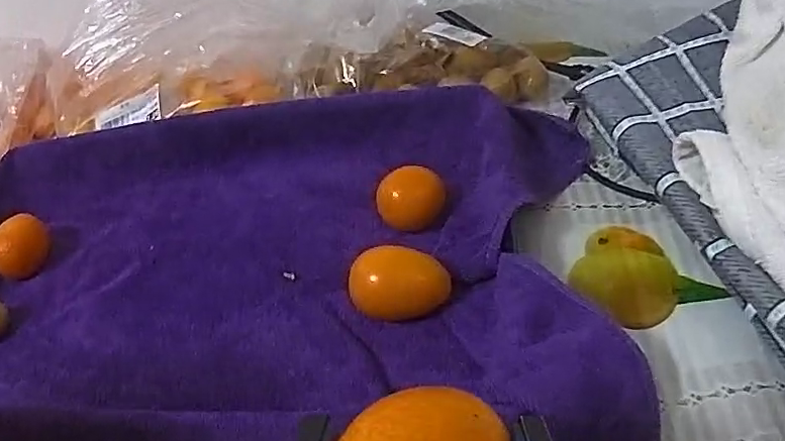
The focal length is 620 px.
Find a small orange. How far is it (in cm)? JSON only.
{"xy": [412, 193], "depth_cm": 28.9}
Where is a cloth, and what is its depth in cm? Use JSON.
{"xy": [188, 315], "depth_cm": 28.0}
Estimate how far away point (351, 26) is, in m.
0.366
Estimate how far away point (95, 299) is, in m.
0.293
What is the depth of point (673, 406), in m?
0.228
